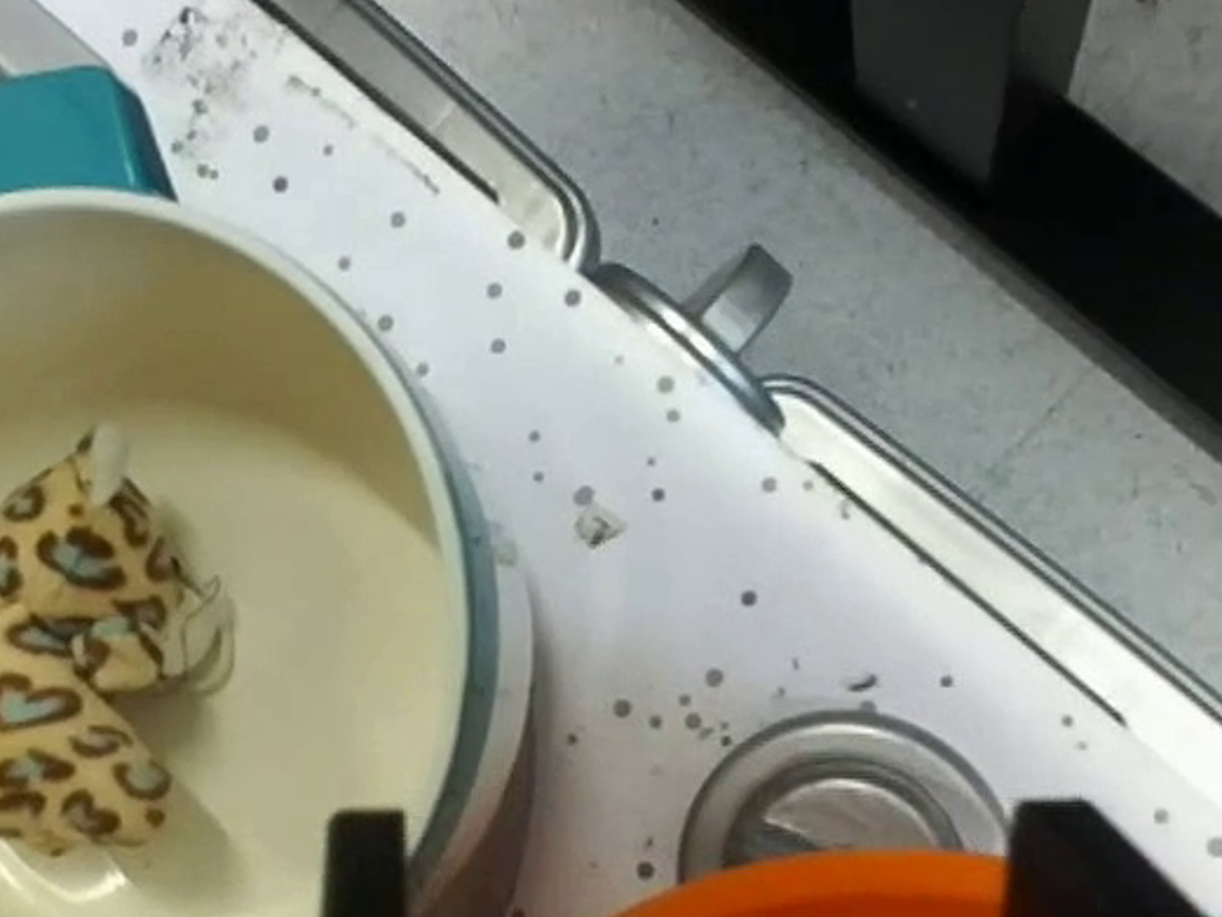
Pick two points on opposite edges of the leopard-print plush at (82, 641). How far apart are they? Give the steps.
Physical span: about 5.9 cm
Endpoints: (20, 842), (132, 484)
Span in pixels = sqrt((132 - 20)^2 + (842 - 484)^2) = 375 px
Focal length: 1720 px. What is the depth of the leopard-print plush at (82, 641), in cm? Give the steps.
Depth = focal length * physical span / span in pixels = 1720 * 5.9 / 375 = 27.1 cm
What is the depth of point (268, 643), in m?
0.290
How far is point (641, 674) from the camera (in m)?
0.302
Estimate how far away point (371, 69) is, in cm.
34.0
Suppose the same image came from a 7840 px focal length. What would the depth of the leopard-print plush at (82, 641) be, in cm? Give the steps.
Depth = focal length * physical span / span in pixels = 7840 * 5.9 / 375 = 123.3 cm
